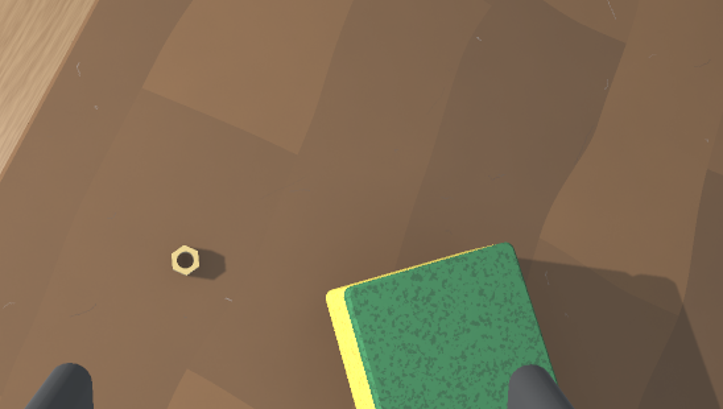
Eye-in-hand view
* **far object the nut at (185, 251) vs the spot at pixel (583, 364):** spot at pixel (583, 364)
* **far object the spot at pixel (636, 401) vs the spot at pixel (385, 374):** spot at pixel (636, 401)
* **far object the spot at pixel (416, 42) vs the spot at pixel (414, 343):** spot at pixel (416, 42)
